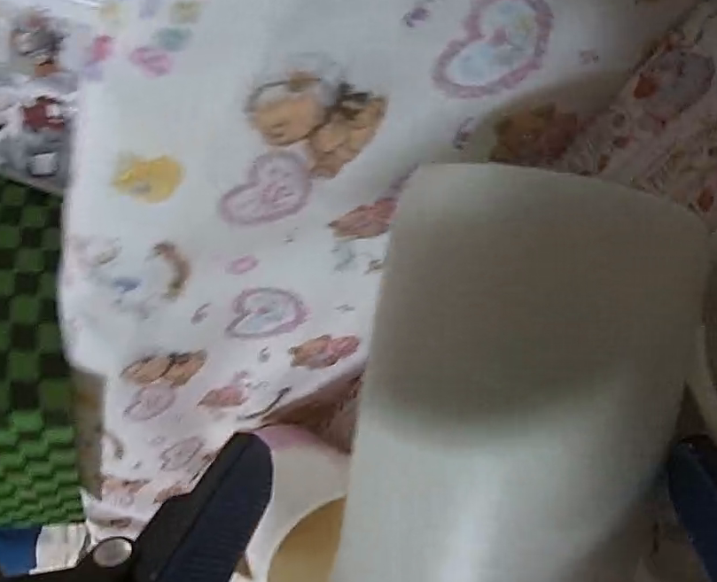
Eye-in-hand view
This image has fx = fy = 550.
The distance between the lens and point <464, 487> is 9.2 cm.
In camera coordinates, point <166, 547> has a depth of 7.7 cm.
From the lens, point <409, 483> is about 9.8 cm away.
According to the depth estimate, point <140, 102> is 11.2 cm from the camera.
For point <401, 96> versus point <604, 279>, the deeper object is point <401, 96>.
